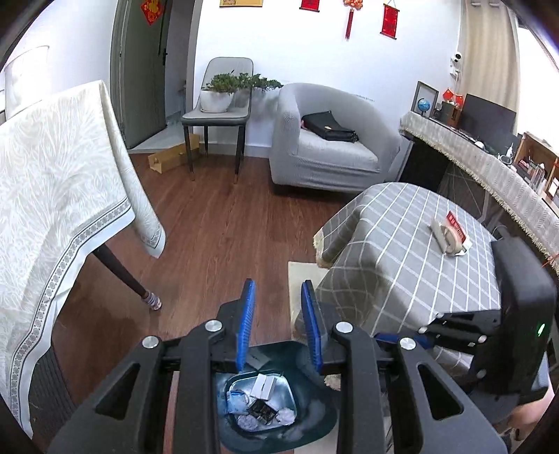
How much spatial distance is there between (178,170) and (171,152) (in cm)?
18.8

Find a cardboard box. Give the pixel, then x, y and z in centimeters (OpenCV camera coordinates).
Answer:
(171,156), at (-81.0, -56.9, 142.5)

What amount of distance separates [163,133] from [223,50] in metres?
1.34

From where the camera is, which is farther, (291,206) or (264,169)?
(264,169)

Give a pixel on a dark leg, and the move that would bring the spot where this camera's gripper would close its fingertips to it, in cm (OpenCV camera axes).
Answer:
(122, 272), offset (-43.6, 8.2, 35.2)

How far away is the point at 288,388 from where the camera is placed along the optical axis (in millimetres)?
518

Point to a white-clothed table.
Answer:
[52, 174]

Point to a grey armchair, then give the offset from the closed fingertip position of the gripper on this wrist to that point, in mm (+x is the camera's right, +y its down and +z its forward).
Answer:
(325,146), offset (255, -486, 932)

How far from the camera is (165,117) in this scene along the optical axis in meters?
2.21

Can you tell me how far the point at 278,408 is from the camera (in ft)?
1.52

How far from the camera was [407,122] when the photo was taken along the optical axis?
4.509 feet

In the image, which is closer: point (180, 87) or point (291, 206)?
point (291, 206)

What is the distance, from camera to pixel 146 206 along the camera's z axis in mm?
408

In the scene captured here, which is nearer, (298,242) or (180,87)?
(298,242)

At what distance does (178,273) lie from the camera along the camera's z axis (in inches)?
31.22

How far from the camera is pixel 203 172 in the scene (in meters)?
1.42

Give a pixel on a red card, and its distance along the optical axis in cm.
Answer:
(457, 227), 27.5 cm

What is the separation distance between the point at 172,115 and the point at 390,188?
10.078ft

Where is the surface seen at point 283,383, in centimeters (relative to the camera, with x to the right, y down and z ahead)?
(1.8, 46.0, 53.0)

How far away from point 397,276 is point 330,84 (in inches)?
62.80

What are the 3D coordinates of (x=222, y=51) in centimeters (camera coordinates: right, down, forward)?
(-40.7, -132.0, 111.9)

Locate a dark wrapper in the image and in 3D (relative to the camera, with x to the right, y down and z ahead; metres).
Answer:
(263, 412), at (-0.038, 0.493, 0.427)

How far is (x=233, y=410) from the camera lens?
410mm
